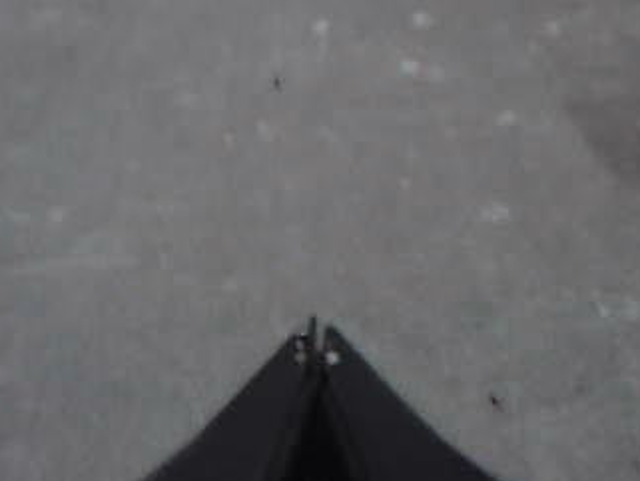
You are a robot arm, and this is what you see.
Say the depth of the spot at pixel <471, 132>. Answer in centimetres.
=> 44.2 centimetres.
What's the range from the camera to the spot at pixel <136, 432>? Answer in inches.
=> 11.4 inches.
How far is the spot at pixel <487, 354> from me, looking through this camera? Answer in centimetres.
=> 31.3 centimetres.
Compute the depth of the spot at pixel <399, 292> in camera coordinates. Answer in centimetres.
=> 34.3 centimetres.
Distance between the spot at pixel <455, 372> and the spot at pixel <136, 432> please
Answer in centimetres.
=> 10.5 centimetres.
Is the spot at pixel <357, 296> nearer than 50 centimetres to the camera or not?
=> Yes.
